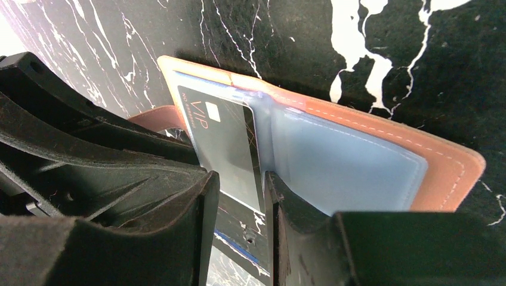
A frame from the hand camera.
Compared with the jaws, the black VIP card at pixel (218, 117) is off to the left.
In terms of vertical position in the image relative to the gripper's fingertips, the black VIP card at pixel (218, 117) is further up.
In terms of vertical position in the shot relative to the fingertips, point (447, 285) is further down.
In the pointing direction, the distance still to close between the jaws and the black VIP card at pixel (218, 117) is 2 cm.
